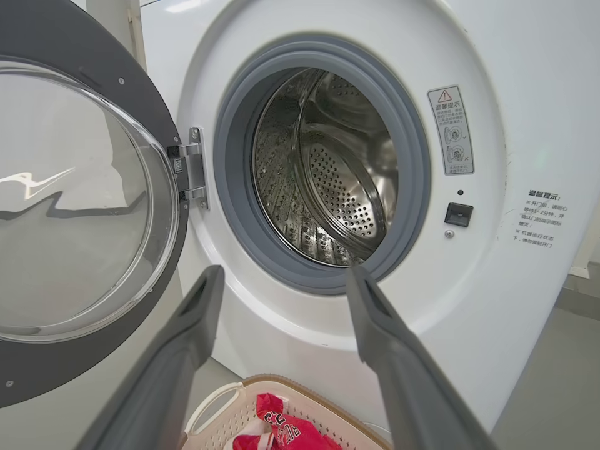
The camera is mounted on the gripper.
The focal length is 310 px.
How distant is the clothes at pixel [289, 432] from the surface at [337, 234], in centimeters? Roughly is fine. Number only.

44

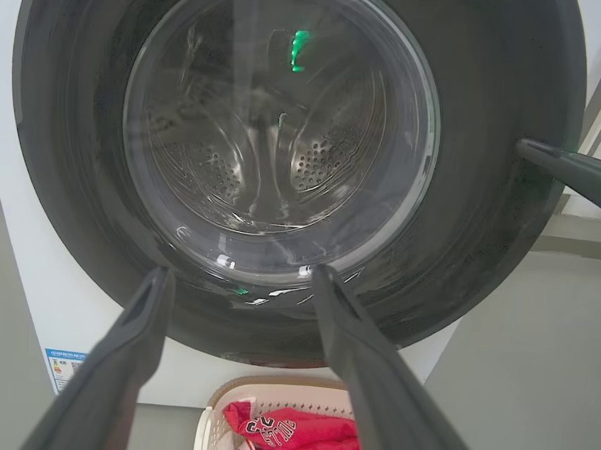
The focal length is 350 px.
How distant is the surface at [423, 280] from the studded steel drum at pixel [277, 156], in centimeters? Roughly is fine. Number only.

21

